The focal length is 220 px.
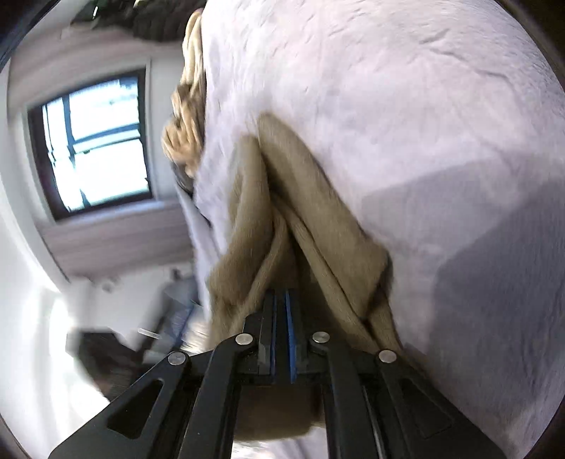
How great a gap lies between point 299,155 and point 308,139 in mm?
14

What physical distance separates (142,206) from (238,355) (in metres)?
2.18

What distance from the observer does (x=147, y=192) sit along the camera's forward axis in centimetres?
187.2

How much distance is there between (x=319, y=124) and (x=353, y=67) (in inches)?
1.78

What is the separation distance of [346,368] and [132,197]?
2.35 m

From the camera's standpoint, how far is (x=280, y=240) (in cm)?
13.1

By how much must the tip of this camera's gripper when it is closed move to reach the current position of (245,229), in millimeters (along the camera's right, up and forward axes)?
(-19, 43, -3)

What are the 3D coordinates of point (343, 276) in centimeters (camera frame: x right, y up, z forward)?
(3.4, -1.8, 10.8)

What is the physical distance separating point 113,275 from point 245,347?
2670 millimetres

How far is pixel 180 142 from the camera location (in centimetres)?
51.4

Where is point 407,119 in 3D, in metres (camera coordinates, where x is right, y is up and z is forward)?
(0.054, 0.050, 0.068)

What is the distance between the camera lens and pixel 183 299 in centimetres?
174.4

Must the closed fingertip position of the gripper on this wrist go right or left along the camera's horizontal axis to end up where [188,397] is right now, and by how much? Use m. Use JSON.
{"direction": "left", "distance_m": 0.033}

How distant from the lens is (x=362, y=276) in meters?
0.10

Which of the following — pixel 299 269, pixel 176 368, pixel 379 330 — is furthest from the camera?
pixel 299 269

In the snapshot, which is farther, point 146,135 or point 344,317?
point 146,135

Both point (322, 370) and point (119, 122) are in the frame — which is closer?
point (322, 370)

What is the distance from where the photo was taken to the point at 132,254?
1967 mm

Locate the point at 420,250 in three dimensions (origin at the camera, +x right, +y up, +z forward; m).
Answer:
(0.062, -0.004, 0.079)

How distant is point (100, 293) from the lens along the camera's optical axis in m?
1.78

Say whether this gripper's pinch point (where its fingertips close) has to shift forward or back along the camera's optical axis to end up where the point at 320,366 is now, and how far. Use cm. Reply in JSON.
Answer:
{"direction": "back", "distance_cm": 5.9}

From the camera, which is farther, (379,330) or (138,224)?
(138,224)

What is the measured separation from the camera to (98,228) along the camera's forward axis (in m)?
1.56

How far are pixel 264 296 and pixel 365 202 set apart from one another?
0.241 ft

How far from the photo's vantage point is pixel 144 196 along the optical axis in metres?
1.88

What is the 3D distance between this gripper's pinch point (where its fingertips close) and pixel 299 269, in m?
0.03

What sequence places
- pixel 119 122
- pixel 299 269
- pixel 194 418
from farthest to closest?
pixel 119 122
pixel 299 269
pixel 194 418
